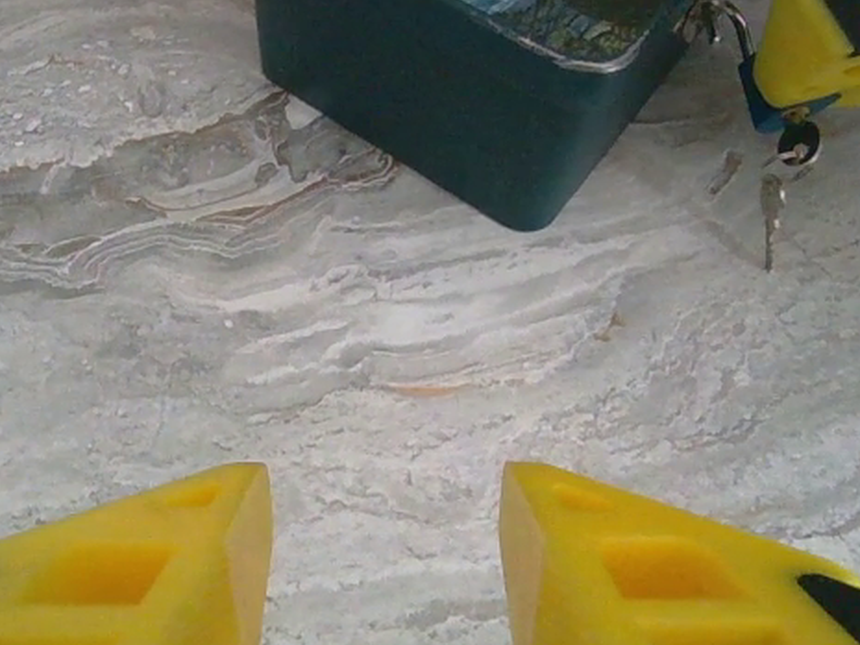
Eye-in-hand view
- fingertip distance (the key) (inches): 8.3
